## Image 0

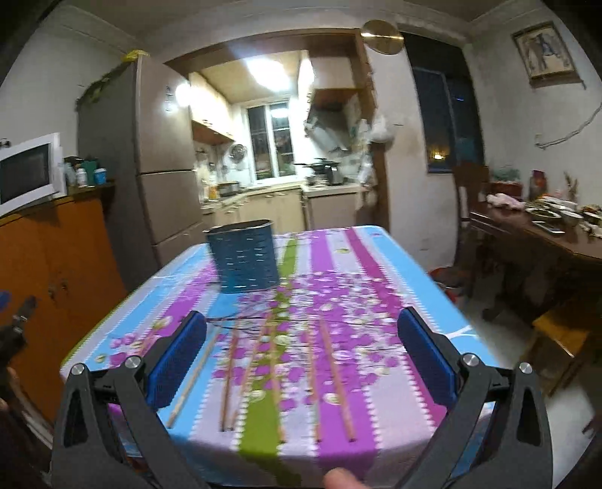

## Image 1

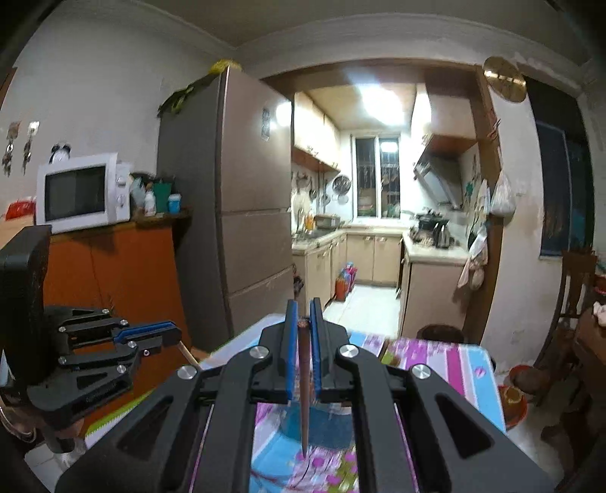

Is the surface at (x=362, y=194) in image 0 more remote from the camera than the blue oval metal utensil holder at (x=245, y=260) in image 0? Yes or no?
Yes.
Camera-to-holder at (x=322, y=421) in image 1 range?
28.7 centimetres.
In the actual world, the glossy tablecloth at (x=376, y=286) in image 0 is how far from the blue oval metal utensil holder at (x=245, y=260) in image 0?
27.8 centimetres.
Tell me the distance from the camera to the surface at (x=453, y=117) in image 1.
121.2 centimetres.
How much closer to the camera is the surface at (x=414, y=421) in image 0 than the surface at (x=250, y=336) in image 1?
53.2 centimetres.
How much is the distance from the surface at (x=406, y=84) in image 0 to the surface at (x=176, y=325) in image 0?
199.5 centimetres.
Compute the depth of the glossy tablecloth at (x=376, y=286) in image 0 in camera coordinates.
45.2 centimetres.
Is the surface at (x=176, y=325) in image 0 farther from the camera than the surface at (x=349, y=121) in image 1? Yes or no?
No.
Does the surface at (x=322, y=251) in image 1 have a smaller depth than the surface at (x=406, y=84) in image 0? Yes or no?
No.
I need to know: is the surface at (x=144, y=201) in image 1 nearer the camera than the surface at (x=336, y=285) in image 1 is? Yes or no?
Yes.
